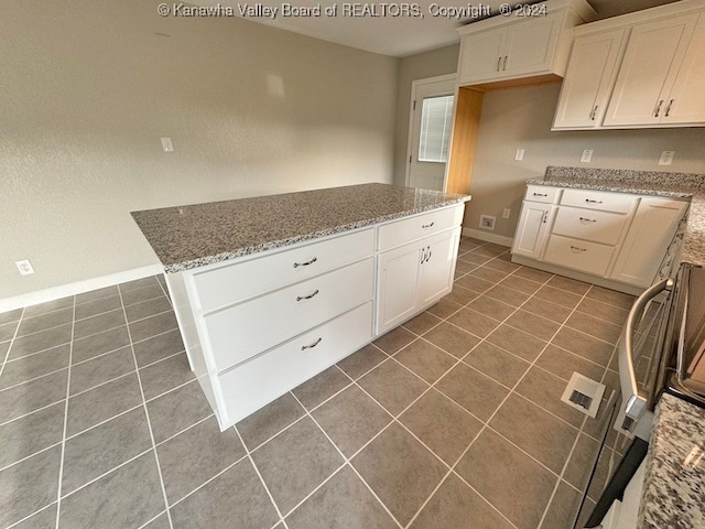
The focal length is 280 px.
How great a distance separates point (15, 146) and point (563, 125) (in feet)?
14.3

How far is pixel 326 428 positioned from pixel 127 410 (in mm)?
1000

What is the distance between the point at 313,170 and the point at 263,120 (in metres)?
0.82

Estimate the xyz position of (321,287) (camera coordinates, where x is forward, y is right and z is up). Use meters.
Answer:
(1.36, -0.15, -0.11)

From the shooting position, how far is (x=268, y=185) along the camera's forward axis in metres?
3.30

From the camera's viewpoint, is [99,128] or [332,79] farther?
[332,79]

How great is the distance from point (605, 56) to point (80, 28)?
399cm

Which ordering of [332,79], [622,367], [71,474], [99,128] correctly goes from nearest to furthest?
[622,367]
[71,474]
[99,128]
[332,79]

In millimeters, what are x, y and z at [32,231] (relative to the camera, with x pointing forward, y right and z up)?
(2189, -2485, 252)

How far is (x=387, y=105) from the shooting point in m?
4.09

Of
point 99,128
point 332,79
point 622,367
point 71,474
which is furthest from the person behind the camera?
point 332,79

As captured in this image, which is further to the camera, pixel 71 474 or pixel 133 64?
pixel 133 64

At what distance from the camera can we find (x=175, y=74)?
2.47m

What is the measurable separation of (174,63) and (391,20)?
2.04m

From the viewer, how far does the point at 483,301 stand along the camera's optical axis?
232 cm

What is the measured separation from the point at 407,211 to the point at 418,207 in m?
0.11

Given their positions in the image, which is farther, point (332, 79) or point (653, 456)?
point (332, 79)

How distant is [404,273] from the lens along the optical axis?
1.77 meters

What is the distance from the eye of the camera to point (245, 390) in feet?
4.09

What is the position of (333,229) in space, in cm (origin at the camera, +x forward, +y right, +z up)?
(126, -9, 15)

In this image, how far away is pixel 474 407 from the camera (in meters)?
1.41

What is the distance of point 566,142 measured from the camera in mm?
2777

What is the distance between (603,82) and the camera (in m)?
2.29
